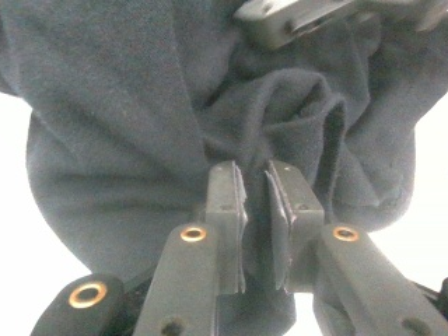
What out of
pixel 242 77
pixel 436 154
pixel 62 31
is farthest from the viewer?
pixel 436 154

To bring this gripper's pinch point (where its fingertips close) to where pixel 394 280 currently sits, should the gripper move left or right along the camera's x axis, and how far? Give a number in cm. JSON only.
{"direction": "right", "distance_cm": 2.2}

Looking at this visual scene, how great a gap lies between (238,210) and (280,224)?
0.042 ft

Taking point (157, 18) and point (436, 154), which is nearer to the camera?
point (157, 18)

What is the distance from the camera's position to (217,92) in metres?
0.125

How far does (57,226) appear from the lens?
0.102 m

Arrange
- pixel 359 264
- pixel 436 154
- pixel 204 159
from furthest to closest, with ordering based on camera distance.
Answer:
1. pixel 436 154
2. pixel 204 159
3. pixel 359 264

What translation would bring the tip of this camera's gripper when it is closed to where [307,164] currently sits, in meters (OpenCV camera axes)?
(0.023, -0.009, 0.005)

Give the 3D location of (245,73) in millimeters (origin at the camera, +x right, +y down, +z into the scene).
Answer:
(9, -40, 128)

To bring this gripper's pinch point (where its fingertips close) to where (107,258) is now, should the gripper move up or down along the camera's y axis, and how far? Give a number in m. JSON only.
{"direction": "down", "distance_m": 0.025}

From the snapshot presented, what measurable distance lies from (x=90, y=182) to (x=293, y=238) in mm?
68

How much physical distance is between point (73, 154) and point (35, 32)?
3.7 cm

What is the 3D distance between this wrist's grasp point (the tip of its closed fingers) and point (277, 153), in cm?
2.1

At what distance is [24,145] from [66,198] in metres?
0.054

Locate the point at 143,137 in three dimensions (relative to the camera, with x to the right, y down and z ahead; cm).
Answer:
(-2.6, -1.0, 9.7)

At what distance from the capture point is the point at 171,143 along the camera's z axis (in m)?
0.101

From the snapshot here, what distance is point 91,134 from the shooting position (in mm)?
95

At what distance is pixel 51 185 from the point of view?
0.323 feet

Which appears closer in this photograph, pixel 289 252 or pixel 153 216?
pixel 289 252

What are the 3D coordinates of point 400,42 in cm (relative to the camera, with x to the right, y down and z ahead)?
(10.0, -7.1, 17.0)

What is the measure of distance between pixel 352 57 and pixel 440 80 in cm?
6.8

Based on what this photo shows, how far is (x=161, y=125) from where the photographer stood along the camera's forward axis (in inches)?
3.88

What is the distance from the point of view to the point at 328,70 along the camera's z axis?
148mm

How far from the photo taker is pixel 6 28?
89 mm

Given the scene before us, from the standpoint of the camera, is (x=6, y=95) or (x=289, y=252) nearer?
(x=289, y=252)

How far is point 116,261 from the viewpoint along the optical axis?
0.352ft
